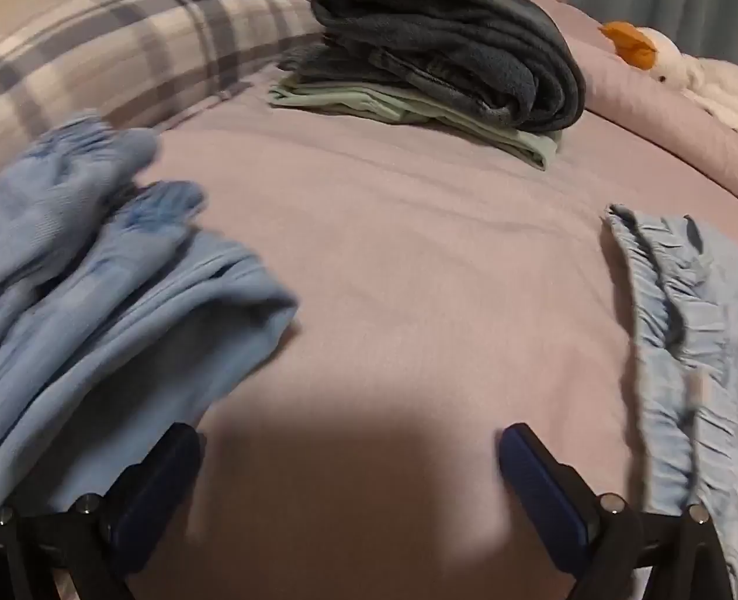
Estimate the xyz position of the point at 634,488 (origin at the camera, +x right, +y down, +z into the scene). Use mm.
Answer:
(84, 57, 77)

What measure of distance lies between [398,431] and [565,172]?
0.579 feet

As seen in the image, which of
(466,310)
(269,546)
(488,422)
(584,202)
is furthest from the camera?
(584,202)

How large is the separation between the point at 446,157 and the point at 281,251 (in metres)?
0.107

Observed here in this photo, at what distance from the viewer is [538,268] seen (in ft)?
0.432

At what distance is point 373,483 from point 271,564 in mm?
36

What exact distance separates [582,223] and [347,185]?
0.384 ft

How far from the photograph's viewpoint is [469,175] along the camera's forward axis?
17.2 centimetres

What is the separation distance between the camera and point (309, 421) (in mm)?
97

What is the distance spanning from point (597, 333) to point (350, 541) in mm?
108

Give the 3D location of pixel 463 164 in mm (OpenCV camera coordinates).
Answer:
(51, -74, 179)

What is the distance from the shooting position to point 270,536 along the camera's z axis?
0.251 ft

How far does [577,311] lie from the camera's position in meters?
0.118

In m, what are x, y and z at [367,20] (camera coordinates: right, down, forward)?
(0.001, -0.146, 0.144)

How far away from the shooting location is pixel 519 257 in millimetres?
136

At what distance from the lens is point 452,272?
13.0 centimetres

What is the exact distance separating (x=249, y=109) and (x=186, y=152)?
64mm

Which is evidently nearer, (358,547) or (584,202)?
(358,547)

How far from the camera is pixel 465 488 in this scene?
0.085 meters

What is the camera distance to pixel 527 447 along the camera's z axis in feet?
0.257

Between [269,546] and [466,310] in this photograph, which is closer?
[269,546]

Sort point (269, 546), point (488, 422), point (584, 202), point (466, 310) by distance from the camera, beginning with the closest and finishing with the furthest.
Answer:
point (269, 546) < point (488, 422) < point (466, 310) < point (584, 202)
